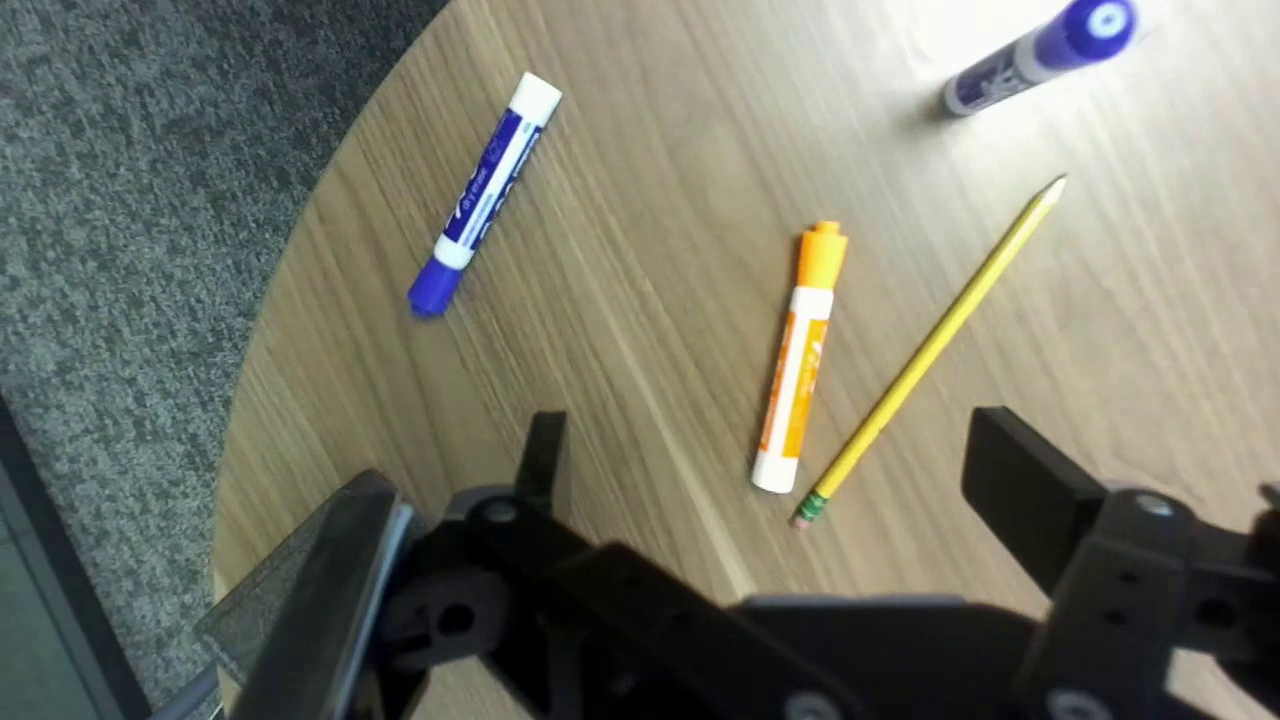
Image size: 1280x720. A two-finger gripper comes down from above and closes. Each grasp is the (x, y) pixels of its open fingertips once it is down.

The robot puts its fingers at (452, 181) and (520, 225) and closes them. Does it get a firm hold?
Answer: Yes

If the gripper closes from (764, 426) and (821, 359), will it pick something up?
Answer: No

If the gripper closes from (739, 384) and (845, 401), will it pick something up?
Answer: Yes

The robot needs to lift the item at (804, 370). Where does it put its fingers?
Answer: [[754, 350], [845, 368]]

